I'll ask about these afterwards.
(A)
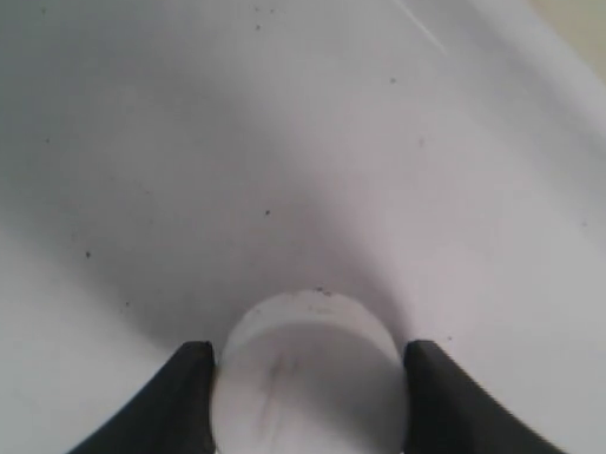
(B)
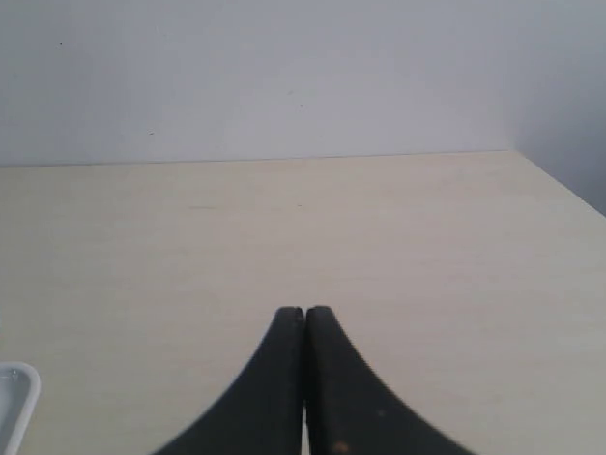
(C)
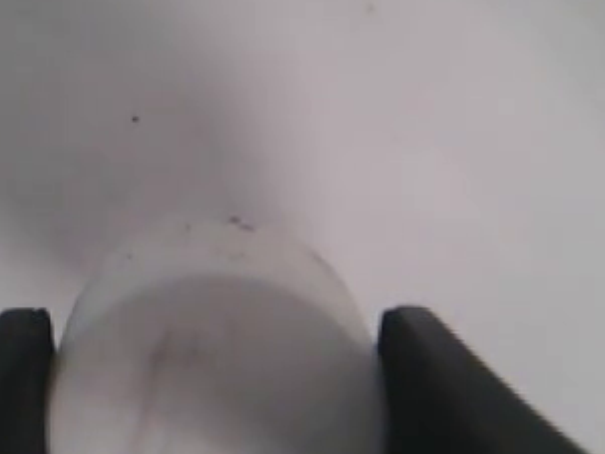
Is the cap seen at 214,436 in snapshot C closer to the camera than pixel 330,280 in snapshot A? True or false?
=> true
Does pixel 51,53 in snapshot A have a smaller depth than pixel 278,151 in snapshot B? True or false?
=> true
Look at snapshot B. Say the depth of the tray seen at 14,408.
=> ~323 mm
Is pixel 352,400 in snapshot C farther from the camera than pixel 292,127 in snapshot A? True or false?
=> false
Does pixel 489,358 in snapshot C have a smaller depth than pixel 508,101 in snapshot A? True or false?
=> false
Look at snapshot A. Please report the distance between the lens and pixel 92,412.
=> ~151 mm
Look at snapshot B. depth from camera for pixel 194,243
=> ~500 mm
